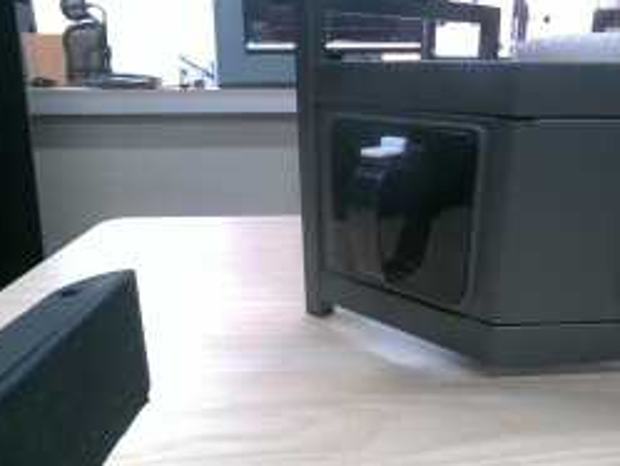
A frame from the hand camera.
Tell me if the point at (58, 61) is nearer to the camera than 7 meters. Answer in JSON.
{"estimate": true}
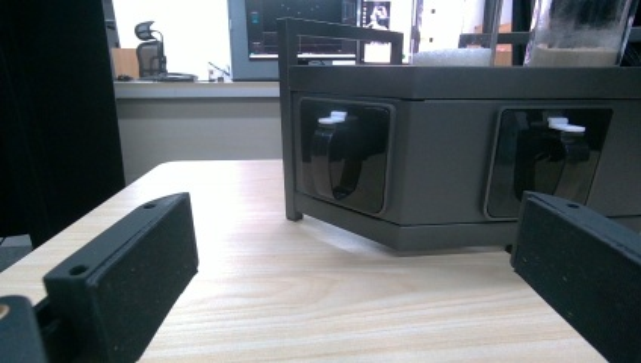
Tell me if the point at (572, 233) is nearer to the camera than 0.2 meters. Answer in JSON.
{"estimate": true}
